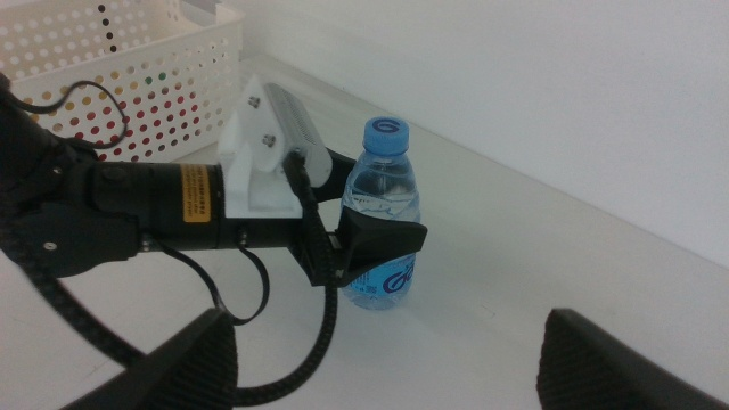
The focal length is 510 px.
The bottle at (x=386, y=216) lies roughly 246 millimeters from the fingertips.
